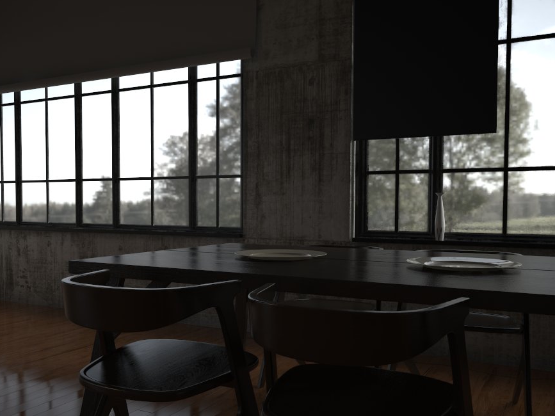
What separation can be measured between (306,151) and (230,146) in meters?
0.92

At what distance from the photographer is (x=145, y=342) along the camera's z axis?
111 inches

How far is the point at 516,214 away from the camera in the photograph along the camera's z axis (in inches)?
185

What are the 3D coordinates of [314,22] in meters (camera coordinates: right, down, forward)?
(0.34, -1.74, 5.39)

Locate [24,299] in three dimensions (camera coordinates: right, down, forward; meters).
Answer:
(-3.31, 1.20, 7.29)

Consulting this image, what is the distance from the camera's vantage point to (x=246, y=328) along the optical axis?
4280mm

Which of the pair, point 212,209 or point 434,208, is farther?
point 212,209

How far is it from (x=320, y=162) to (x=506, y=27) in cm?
189

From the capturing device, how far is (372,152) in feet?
17.2

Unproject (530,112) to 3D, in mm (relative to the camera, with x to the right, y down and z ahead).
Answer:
(2023, -764, 4651)

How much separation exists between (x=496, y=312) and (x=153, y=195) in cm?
377

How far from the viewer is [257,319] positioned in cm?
185

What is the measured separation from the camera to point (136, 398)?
7.08 ft

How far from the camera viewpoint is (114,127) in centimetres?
664

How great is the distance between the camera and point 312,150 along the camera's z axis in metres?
5.41

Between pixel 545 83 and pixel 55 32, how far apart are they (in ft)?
18.0

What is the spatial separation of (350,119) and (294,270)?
2917 millimetres

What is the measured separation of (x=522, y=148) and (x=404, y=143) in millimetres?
953

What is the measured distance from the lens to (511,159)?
4.71m

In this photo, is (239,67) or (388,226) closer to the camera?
(388,226)

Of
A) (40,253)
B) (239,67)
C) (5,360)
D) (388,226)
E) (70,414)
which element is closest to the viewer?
(70,414)

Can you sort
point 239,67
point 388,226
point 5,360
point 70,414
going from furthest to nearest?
point 239,67 → point 388,226 → point 5,360 → point 70,414

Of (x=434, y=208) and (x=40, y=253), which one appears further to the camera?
(x=40, y=253)
